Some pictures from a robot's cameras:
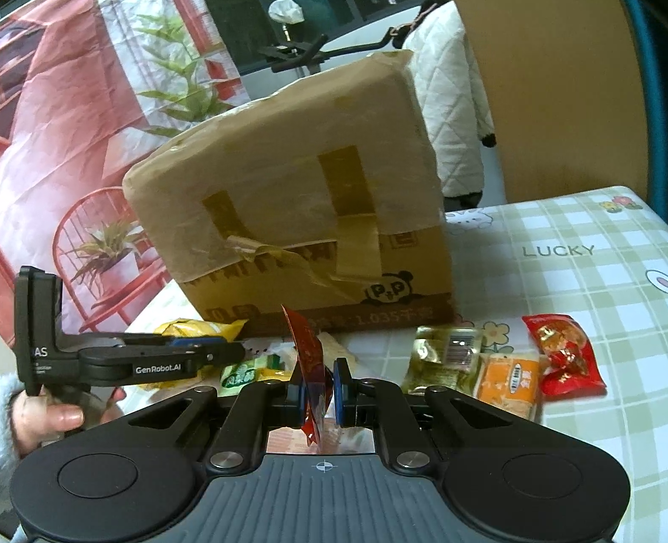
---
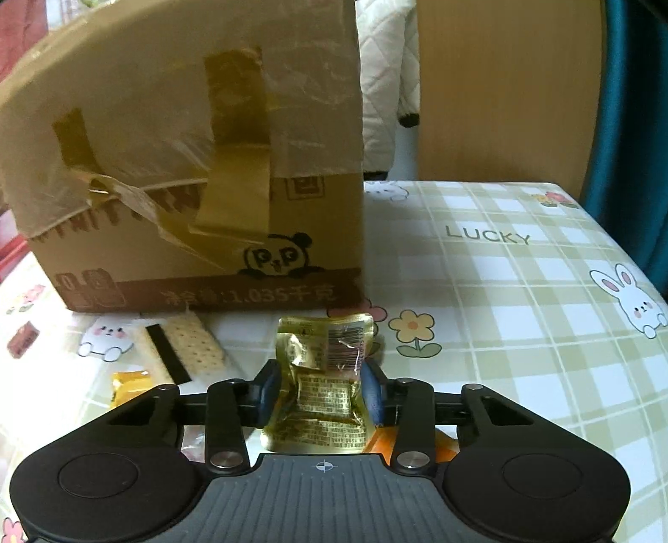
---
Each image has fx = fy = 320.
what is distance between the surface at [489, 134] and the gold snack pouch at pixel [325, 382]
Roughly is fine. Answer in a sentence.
The actual distance between the surface at [489, 134] and the gold snack pouch at pixel [325, 382] is close to 564 mm.

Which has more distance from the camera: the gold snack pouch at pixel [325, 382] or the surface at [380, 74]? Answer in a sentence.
Of the surface at [380, 74] and the gold snack pouch at pixel [325, 382], the one farther from the camera is the surface at [380, 74].

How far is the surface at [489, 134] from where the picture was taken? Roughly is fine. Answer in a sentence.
The distance between the lens and the surface at [489, 134] is 501 mm.

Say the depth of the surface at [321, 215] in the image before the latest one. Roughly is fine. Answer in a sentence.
In camera coordinates, the surface at [321, 215] in the image before the latest one has a depth of 262 mm.

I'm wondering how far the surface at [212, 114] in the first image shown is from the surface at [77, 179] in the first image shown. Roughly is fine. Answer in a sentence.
Measured in 3D, the distance from the surface at [77, 179] in the first image shown to the surface at [212, 114] in the first image shown is 571 mm.

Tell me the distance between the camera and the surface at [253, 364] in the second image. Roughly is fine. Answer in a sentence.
From where the picture was taken, the surface at [253, 364] in the second image is about 208 mm away.

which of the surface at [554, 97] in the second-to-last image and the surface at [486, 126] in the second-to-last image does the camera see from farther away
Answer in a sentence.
Checking the surface at [554, 97] in the second-to-last image against the surface at [486, 126] in the second-to-last image, the farther from the camera turns out to be the surface at [486, 126] in the second-to-last image.

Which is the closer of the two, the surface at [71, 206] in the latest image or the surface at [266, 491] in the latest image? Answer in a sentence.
Of the surface at [71, 206] in the latest image and the surface at [266, 491] in the latest image, the camera is closer to the surface at [266, 491] in the latest image.

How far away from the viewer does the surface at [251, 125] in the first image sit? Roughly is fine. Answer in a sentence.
In camera coordinates, the surface at [251, 125] in the first image has a depth of 223 mm.

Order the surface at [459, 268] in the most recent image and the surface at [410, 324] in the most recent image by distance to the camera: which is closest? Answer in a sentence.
From the camera's viewpoint, the closer of the surface at [459, 268] in the most recent image and the surface at [410, 324] in the most recent image is the surface at [410, 324] in the most recent image.

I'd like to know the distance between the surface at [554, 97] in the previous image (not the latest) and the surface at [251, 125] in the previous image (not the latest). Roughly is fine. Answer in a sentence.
The vector from the surface at [554, 97] in the previous image (not the latest) to the surface at [251, 125] in the previous image (not the latest) has a length of 554 mm.

